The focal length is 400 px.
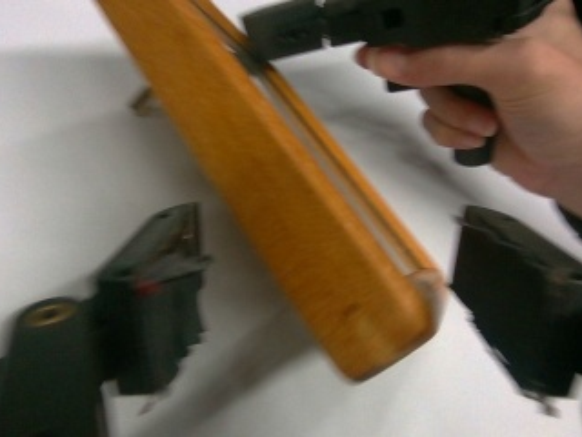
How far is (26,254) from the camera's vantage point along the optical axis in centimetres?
13.7

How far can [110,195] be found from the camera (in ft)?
0.531

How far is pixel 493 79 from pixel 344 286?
128 millimetres

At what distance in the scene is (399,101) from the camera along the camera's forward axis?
298mm

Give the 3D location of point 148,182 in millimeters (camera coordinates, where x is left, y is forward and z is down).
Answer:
(62, 172, -15)

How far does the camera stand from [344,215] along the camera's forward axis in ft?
0.363

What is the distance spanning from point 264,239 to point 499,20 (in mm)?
132

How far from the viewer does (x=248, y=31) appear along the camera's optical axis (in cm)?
19.6

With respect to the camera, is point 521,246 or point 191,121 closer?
point 521,246

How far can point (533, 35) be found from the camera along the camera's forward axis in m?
0.169

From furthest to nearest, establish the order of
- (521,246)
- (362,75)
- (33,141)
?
(362,75) > (33,141) > (521,246)

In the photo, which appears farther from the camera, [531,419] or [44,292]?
[531,419]

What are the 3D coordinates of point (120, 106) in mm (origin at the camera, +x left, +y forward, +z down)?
(83, 192, -54)

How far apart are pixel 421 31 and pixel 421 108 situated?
5.75 inches

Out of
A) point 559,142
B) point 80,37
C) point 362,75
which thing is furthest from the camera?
point 362,75

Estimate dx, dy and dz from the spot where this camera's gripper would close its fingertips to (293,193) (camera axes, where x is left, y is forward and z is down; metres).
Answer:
(0.009, 0.001, -0.015)

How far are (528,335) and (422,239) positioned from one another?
0.144 meters

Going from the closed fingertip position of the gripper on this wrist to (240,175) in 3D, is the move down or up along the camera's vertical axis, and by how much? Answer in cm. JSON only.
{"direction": "up", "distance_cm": 2.1}

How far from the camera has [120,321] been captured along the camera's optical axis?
6.7 centimetres

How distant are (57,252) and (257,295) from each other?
75 millimetres

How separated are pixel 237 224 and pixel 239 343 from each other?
0.053 m

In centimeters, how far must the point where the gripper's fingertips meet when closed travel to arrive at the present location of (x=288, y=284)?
1.6

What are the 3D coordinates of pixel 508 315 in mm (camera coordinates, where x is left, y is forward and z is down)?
(-46, 83, 21)

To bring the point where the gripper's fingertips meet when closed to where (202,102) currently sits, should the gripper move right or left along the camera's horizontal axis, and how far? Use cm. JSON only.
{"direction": "left", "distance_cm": 3.9}

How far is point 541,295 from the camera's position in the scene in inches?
2.87

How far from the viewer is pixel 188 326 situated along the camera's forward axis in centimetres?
8.2
